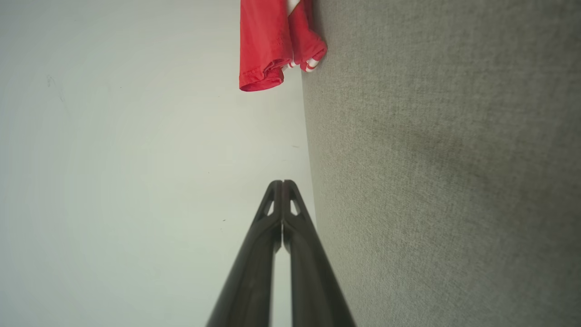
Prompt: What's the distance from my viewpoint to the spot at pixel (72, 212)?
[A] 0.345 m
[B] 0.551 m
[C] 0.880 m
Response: B

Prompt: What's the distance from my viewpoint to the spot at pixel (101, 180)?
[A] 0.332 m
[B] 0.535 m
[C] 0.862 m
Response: B

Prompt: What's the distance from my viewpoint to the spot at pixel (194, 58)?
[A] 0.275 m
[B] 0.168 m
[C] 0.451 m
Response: C

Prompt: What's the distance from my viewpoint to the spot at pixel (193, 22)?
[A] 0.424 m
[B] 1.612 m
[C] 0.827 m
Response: A

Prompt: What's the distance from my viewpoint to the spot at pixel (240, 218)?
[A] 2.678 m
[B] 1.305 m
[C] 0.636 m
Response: C

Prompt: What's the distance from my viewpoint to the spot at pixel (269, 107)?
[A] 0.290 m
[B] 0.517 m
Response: B

